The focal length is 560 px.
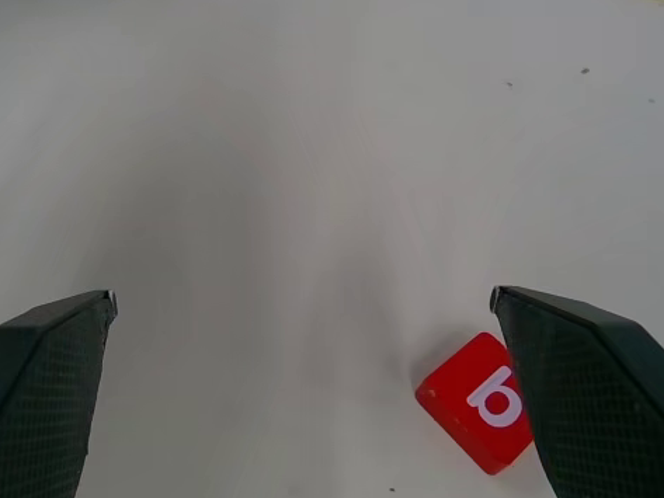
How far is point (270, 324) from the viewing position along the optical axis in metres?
0.180

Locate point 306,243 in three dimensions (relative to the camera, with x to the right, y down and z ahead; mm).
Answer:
(-10, -2, 204)

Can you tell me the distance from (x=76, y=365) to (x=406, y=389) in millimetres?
117

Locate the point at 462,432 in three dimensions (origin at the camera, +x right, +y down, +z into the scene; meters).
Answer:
(0.036, 0.052, 0.158)

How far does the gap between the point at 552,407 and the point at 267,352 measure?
0.339 feet

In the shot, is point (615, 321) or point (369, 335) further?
point (369, 335)

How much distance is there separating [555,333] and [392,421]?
0.307ft

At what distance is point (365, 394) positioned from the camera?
17.1 cm

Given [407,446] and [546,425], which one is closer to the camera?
[546,425]

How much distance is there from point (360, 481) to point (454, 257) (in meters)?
0.092

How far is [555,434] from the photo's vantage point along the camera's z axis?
0.084 metres

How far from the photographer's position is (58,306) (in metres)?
0.084

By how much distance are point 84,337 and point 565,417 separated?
0.240 feet

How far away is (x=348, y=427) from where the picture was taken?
6.45 inches

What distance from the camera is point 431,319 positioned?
19.2cm

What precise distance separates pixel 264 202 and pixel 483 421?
0.362 feet

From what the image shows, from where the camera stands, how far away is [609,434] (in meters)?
0.071

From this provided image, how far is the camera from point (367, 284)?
197 millimetres

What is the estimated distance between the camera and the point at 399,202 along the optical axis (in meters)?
0.225

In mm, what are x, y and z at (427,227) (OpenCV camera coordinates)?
(36, -8, 219)

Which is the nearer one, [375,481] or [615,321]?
[615,321]
